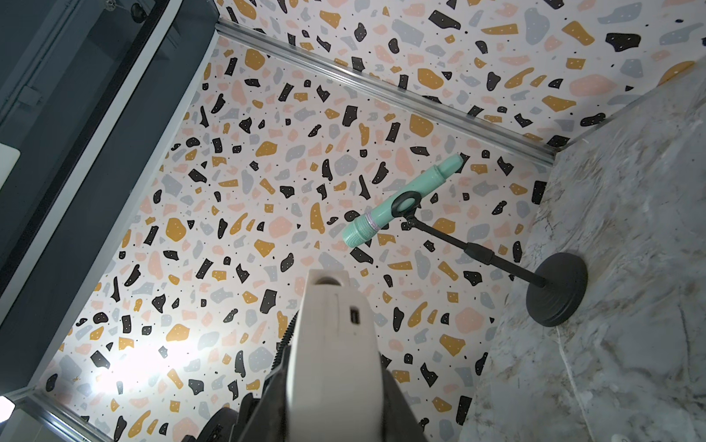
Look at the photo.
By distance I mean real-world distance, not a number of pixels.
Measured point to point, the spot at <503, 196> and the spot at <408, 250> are 26.3 cm apart.
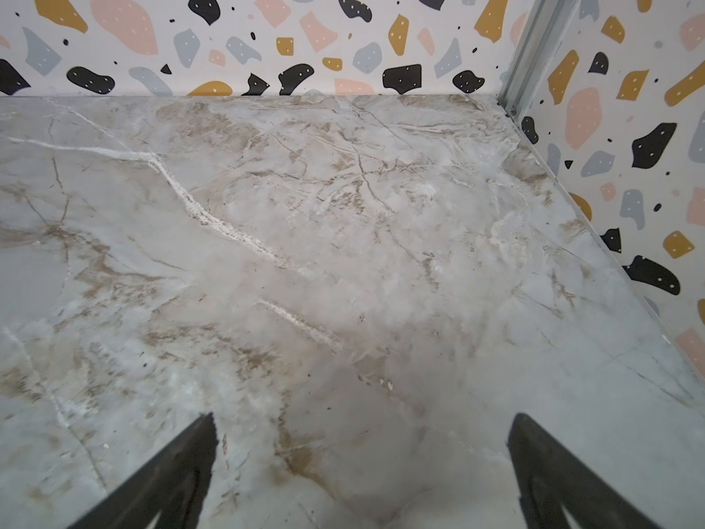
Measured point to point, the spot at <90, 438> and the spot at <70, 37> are 41.7 cm apart.
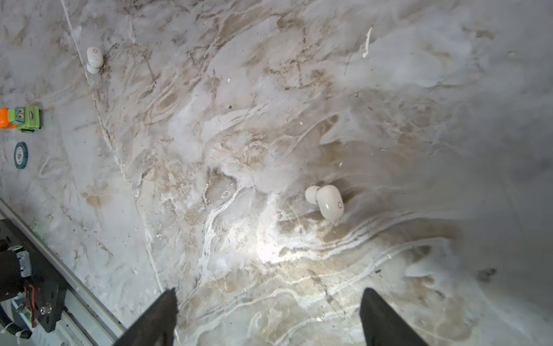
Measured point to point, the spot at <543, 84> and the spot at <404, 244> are 10.5 cm apart.
